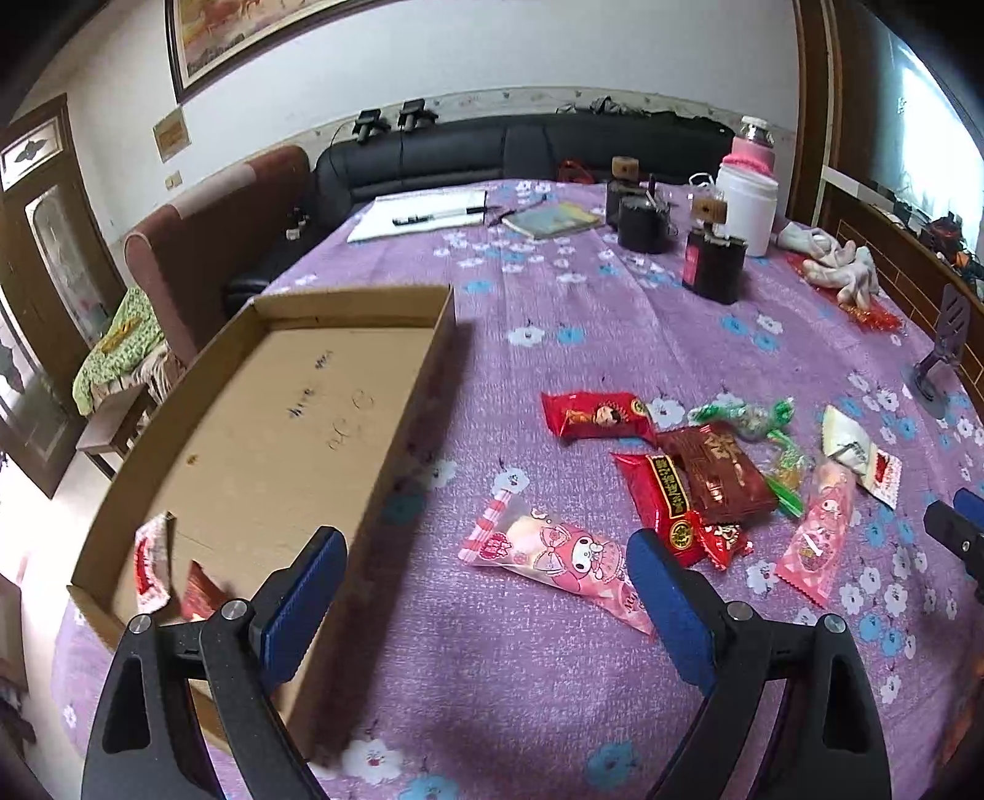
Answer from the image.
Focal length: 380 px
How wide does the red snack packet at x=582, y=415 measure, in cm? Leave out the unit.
2.4
